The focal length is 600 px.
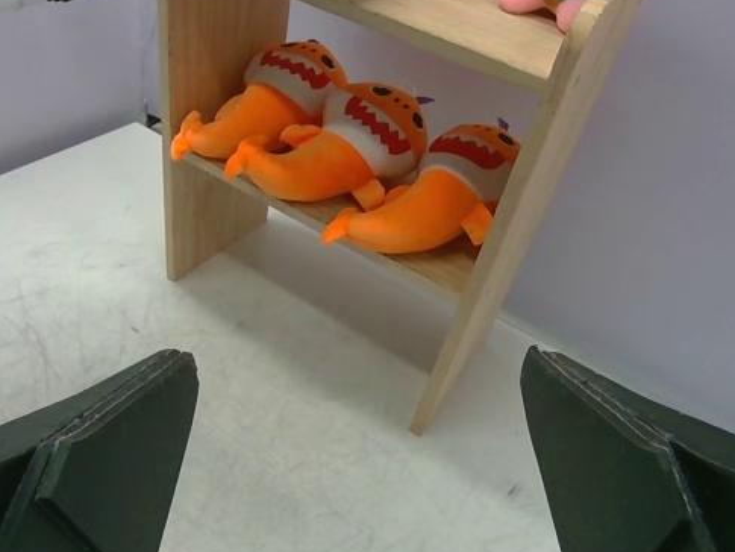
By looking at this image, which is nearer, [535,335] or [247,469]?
[247,469]

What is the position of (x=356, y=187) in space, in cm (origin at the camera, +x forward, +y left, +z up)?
(61.9, 1.1, 9.2)

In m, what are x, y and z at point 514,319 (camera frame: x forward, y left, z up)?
(0.882, -0.216, -0.064)

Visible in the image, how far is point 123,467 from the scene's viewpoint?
0.104 m

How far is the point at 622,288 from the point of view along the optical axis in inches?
31.09

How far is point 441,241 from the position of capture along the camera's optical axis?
57.1 centimetres

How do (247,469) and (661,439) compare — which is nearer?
(661,439)

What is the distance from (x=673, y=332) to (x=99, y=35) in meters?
0.981

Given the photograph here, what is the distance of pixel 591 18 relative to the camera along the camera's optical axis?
39.3 cm

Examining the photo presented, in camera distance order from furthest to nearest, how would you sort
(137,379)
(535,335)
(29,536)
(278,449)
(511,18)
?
(535,335)
(278,449)
(511,18)
(137,379)
(29,536)

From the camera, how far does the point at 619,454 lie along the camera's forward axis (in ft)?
0.312

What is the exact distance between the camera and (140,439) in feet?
0.366

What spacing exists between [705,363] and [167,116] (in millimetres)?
730

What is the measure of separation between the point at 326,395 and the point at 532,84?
1.409 ft

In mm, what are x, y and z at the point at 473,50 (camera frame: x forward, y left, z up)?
(437, -78, 165)

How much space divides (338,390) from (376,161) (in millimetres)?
279

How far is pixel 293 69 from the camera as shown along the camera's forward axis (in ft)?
2.166

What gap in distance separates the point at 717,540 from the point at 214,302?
0.760 m

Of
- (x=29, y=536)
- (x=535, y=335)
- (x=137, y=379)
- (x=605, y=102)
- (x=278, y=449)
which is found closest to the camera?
(x=29, y=536)

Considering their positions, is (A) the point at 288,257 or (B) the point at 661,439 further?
(A) the point at 288,257

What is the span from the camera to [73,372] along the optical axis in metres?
0.665

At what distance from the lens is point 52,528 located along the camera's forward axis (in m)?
0.081

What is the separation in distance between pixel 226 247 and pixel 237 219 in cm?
4.7
